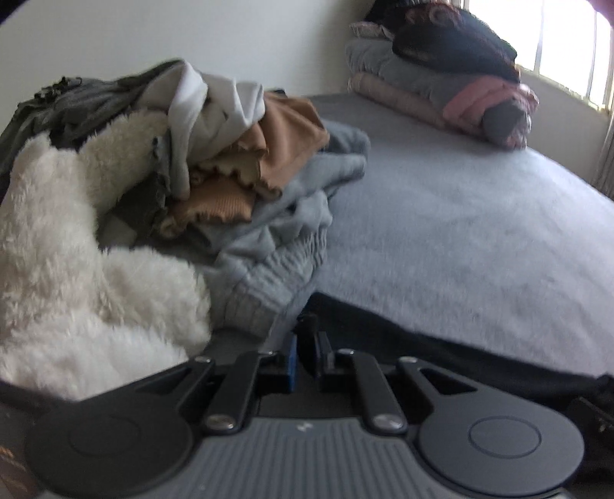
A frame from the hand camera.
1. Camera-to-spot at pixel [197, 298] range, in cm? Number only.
18.2
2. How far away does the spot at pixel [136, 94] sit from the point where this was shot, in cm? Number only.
20.8
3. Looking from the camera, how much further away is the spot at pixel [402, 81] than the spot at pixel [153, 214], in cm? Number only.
58.9
